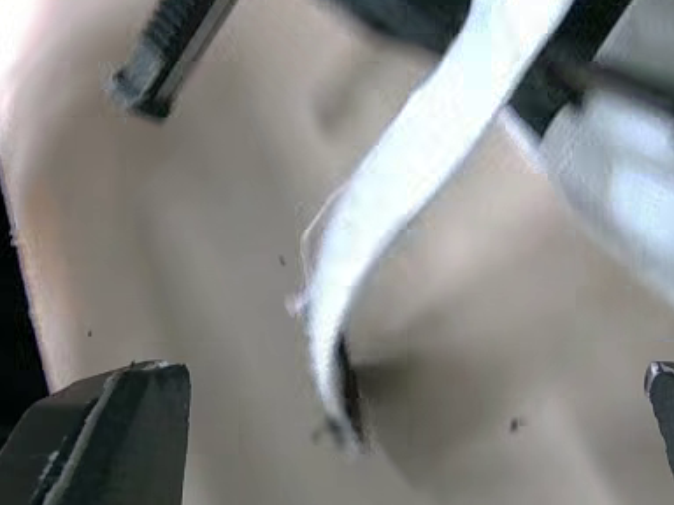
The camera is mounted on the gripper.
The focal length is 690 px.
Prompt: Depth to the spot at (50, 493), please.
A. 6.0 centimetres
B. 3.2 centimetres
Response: A

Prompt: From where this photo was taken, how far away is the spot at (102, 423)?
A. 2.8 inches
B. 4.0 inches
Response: A

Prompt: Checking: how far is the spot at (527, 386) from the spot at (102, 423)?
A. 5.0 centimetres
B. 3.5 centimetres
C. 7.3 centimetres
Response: C

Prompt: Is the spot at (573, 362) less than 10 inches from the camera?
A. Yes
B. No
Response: A

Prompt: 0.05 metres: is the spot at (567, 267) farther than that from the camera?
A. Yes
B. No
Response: A

